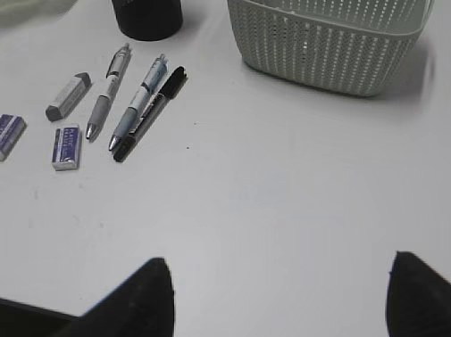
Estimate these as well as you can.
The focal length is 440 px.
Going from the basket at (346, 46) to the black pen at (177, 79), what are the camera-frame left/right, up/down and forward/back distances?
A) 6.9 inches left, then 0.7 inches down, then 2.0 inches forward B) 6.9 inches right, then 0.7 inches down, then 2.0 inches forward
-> A
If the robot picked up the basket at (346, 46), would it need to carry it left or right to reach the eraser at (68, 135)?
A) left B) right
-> A
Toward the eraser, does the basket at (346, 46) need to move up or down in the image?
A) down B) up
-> A
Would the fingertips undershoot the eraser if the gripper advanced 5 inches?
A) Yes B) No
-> A
